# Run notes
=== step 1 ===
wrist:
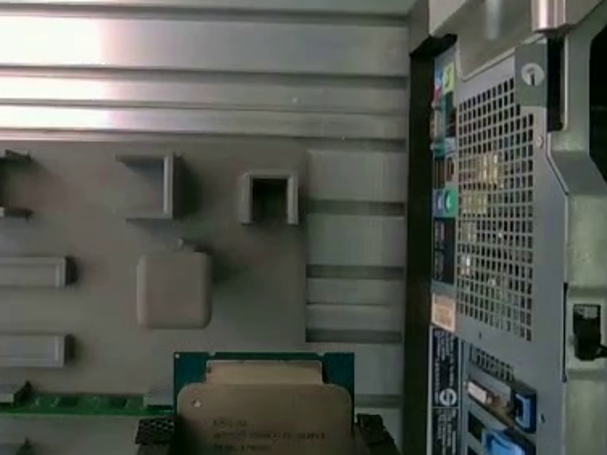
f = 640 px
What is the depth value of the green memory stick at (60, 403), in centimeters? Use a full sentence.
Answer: The depth of the green memory stick at (60, 403) is 36.3 centimeters.
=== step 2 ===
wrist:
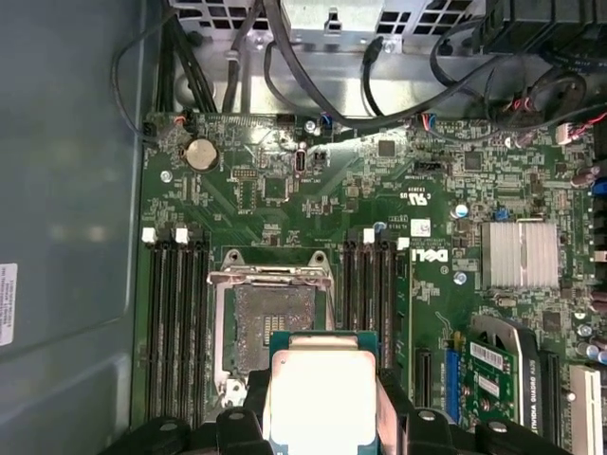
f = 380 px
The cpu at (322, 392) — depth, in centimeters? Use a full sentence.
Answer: The distance between the lens and the cpu at (322, 392) is 14.3 centimeters.
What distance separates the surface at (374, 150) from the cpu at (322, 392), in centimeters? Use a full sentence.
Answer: A straight line from the surface at (374, 150) to the cpu at (322, 392) would be 16.4 centimeters long.
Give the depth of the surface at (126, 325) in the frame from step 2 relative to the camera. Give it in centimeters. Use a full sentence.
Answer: The surface at (126, 325) in the frame from step 2 appears at a camera distance of 23.4 centimeters.
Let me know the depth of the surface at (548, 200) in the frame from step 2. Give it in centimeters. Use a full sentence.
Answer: The distance between the camera and the surface at (548, 200) in the frame from step 2 comes out to 25.1 centimeters.
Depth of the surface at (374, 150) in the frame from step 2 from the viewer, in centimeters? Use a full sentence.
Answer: The surface at (374, 150) in the frame from step 2 appears at a camera distance of 25.2 centimeters.
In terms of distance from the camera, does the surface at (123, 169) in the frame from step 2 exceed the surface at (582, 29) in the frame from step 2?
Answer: yes
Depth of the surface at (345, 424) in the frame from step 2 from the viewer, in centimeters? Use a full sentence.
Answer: The z-distance from the camera to the surface at (345, 424) in the frame from step 2 is 14.4 centimeters.
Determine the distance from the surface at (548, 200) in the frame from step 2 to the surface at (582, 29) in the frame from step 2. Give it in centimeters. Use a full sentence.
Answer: A straight line from the surface at (548, 200) in the frame from step 2 to the surface at (582, 29) in the frame from step 2 would be 10.6 centimeters long.
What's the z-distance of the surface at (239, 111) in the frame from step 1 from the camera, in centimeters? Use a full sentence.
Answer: The distance between the camera and the surface at (239, 111) in the frame from step 1 comes out to 39.6 centimeters.
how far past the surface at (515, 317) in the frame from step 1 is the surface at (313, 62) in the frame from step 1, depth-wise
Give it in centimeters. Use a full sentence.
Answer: Compared with the surface at (515, 317) in the frame from step 1, the surface at (313, 62) in the frame from step 1 is farther from the lens by 11.7 centimeters.
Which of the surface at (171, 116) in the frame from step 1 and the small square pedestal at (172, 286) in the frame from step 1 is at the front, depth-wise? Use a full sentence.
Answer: Looking at the surface at (171, 116) in the frame from step 1 and the small square pedestal at (172, 286) in the frame from step 1, what sits nearer the lens is the small square pedestal at (172, 286) in the frame from step 1.
